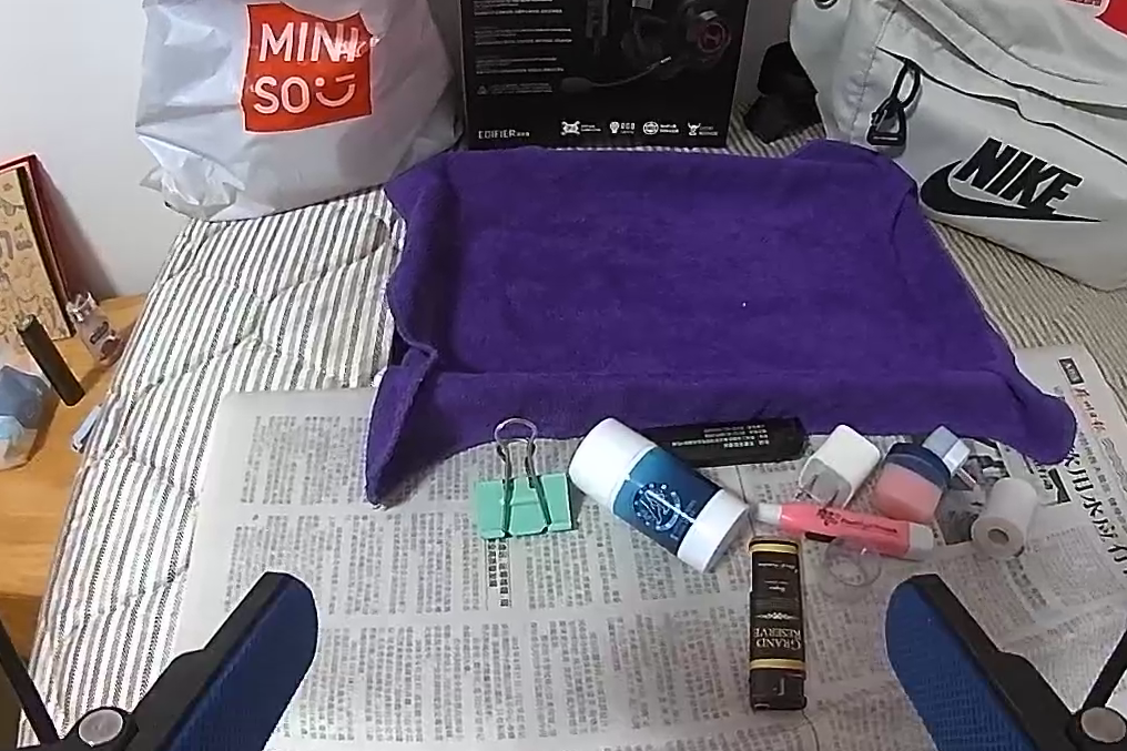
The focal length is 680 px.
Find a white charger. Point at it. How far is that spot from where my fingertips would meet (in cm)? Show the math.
Where the fingertips would meet: at (602, 562), depth ≈ 13.1 cm
White charger: at (840, 464), depth ≈ 30.1 cm
Ahead = object depth - fingertip depth = 30.1 - 13.1 = 17.0 cm
Right of the fingertips ≈ 11.0 cm
Down from the fingertips ≈ 0.2 cm
Distance = √(ahead² + right² + down²) = √(17.0² + 11.0² + 0.2²) = 20.2 cm
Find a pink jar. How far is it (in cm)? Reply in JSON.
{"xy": [912, 480], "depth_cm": 30.4}
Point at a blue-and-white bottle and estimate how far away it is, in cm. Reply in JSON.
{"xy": [657, 497], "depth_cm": 27.9}
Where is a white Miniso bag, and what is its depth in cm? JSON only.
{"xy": [272, 26], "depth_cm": 34.4}
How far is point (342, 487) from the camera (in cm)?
30.9
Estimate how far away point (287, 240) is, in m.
0.433
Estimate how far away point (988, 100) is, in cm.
40.2
